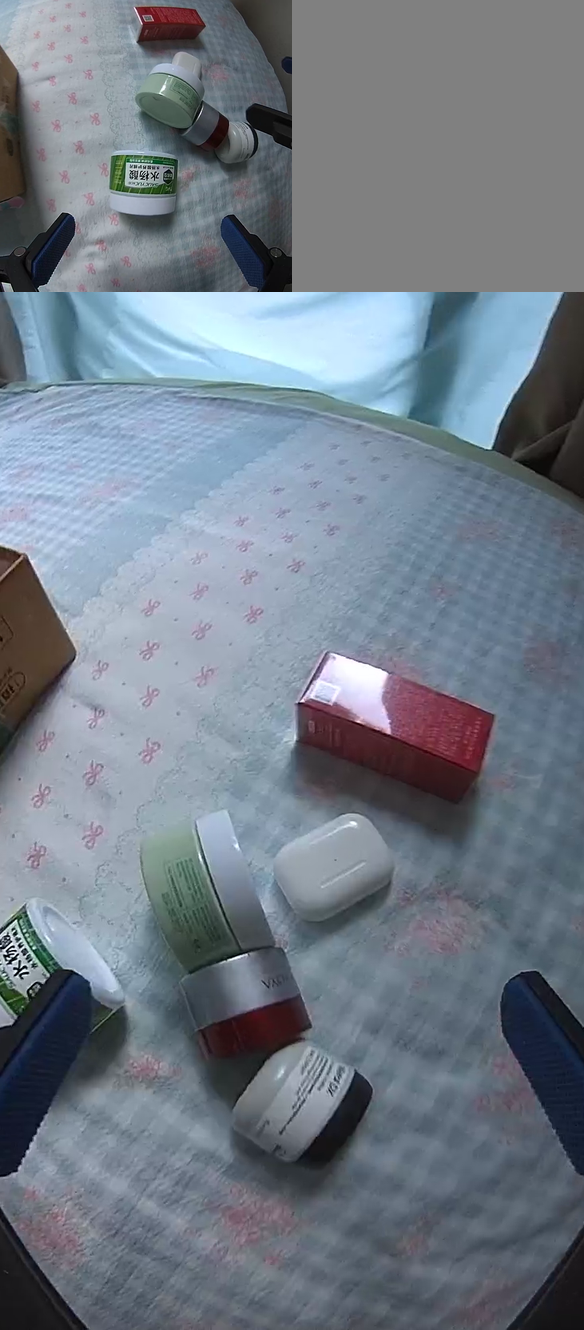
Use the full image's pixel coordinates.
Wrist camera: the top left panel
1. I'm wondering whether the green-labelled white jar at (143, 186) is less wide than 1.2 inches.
No
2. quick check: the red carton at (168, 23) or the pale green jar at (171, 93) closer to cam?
pale green jar
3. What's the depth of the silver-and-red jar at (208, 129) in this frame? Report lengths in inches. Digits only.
7.2
